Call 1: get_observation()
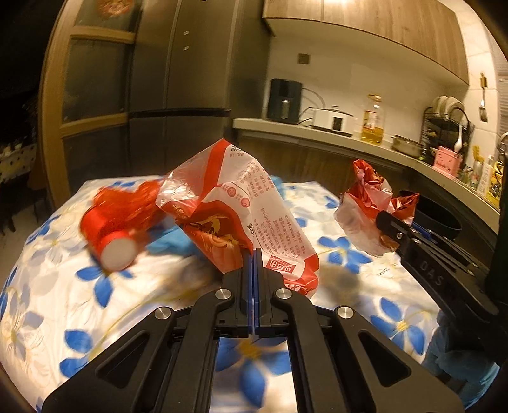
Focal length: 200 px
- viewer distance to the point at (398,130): 112 centimeters
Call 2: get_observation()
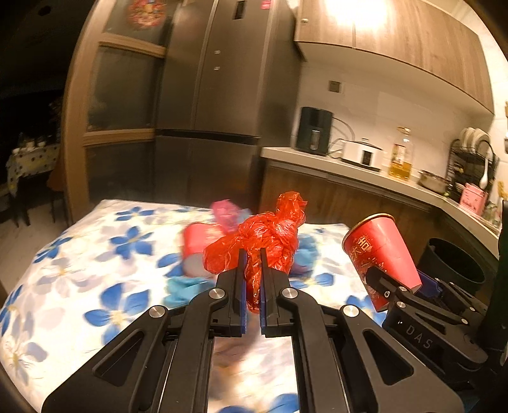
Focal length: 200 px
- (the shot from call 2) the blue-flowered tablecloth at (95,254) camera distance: 25 centimeters
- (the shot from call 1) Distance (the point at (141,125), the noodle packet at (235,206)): 118 centimeters
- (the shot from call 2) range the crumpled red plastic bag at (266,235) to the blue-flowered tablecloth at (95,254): 30 centimeters
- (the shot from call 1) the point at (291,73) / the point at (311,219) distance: 132 centimeters
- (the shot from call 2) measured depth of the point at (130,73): 81 centimeters
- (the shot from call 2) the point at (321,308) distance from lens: 7 centimeters
